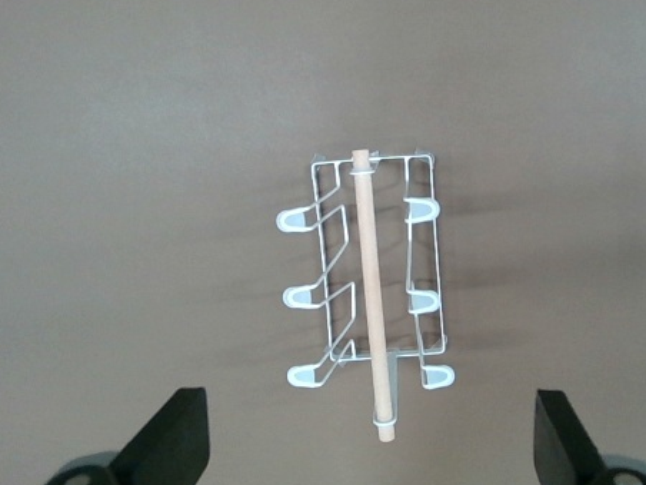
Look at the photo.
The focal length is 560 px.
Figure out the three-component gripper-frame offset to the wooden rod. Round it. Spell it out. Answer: Left by three centimetres, up by eight centimetres and forward by twenty-nine centimetres
